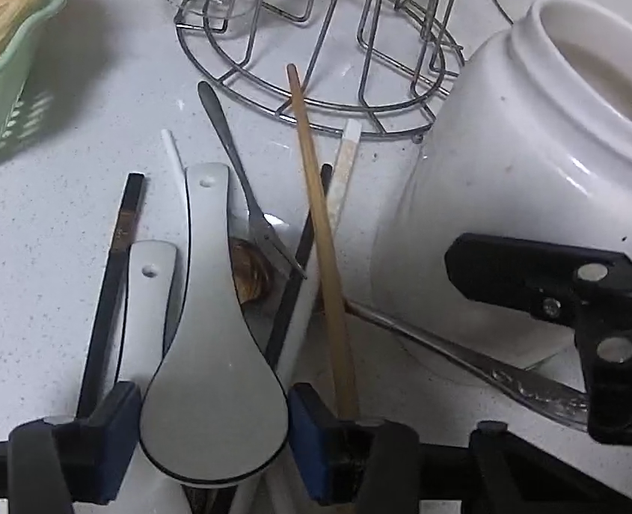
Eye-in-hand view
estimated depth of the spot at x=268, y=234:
21.9 centimetres
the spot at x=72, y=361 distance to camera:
17.9 centimetres
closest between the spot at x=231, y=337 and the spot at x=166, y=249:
The spot at x=231, y=337
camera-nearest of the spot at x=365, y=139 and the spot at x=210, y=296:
The spot at x=210, y=296
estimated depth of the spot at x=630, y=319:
10.6 centimetres
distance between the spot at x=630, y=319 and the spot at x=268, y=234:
14.4 centimetres
